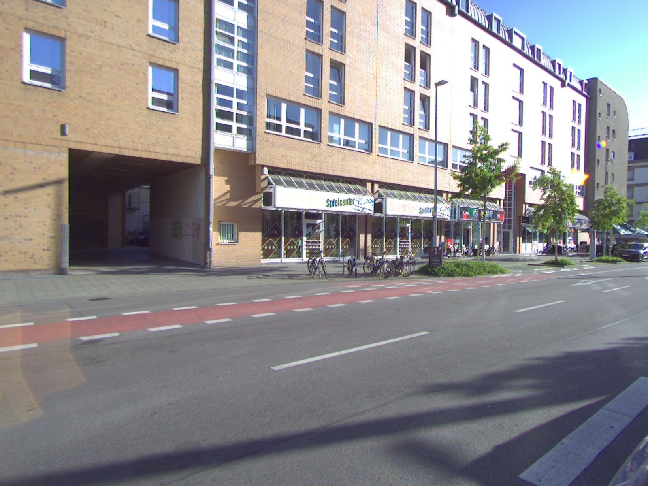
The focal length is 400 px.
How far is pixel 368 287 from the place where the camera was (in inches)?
502

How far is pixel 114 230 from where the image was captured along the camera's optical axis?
30491 millimetres

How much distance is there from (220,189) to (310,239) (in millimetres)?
5682

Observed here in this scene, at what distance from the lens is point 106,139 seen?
1504 centimetres

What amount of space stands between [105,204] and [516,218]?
34.7 metres

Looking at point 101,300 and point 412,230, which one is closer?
point 101,300

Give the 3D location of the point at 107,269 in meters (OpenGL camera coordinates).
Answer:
(-8.18, -0.94, -15.49)

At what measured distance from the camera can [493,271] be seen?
64.1 feet

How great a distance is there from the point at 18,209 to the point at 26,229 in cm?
66

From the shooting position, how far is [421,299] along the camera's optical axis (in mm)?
10209

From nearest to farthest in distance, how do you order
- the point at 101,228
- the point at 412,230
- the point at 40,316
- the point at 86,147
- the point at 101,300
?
the point at 40,316 < the point at 101,300 < the point at 86,147 < the point at 412,230 < the point at 101,228

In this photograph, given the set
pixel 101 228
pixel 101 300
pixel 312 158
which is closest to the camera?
pixel 101 300

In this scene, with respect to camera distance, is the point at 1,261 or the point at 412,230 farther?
the point at 412,230

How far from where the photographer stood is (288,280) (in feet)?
48.3

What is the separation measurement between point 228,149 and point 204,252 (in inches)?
187

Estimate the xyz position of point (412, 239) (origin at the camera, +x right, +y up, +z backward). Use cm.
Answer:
(613, 27, -2759)

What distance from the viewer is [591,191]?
151 ft

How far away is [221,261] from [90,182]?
13.6 meters

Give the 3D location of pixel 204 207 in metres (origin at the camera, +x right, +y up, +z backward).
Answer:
(-5.18, 1.50, -17.63)

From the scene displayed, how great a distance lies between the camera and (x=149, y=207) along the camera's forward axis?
78.5ft

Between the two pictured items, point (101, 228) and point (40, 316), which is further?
point (101, 228)

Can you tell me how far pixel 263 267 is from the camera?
18.5 metres

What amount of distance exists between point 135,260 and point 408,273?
12.4 metres
